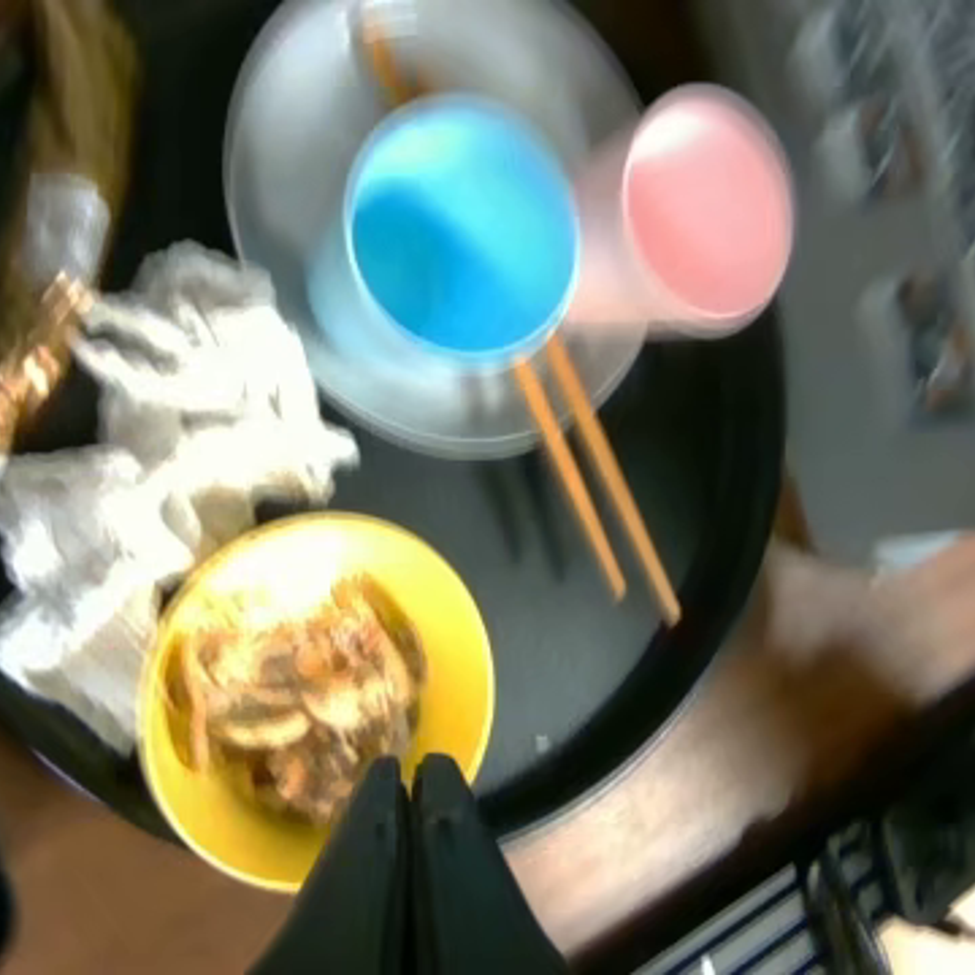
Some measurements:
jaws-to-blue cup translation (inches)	0 right, 0 up, 10 forward
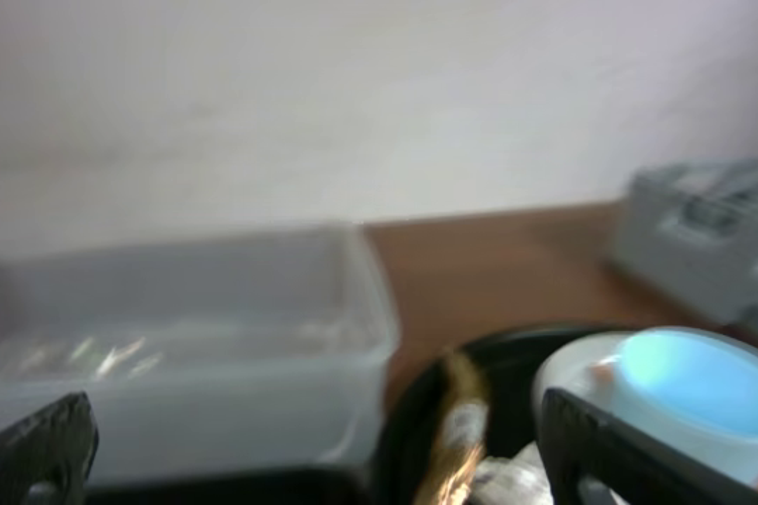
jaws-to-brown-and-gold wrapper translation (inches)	3 right, 6 down, 5 forward
